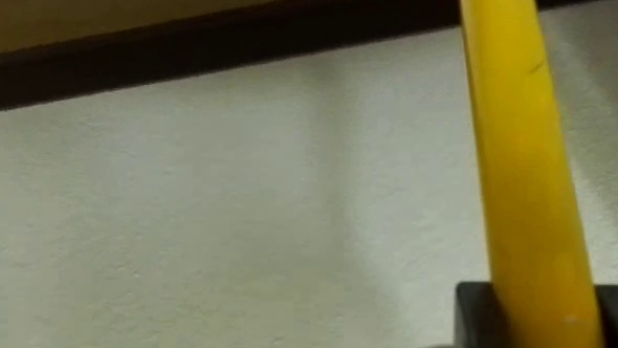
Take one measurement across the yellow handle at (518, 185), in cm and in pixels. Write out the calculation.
Actual size: about 1.9 cm
Opposite edges: (482, 193), (569, 176)
Size in the image = sqrt((569 - 482)^2 + (193 - 176)^2) = 89 px
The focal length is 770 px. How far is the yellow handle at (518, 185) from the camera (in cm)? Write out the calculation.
Distance = focal length * actual size / size in the image = 770 * 1.9 / 89 = 16.4 cm
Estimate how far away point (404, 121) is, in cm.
78.7
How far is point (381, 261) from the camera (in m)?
0.685
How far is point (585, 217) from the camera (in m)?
0.690
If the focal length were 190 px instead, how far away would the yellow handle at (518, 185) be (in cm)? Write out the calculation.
Distance = focal length * actual size / size in the image = 190 * 1.9 / 89 = 4.1 cm
